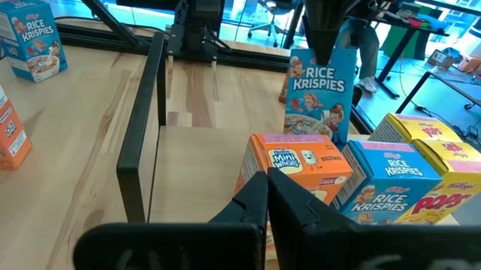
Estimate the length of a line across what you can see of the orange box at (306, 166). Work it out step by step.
True size ≈ 8.4 cm
Edge pixels: (243, 159), (351, 172)
Size in pixels = √((351 − 243)² + (172 − 159)²) = 109 px
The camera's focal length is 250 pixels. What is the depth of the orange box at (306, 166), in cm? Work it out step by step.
Depth = focal length × true size / size in pixels = 250 × 8.4 / 109 = 19.3 cm
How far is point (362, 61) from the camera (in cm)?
307.3
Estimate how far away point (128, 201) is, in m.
0.149
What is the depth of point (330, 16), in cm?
25.3
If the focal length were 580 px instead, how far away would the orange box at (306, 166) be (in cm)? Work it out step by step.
Depth = focal length × true size / size in pixels = 580 × 8.4 / 109 = 44.7 cm
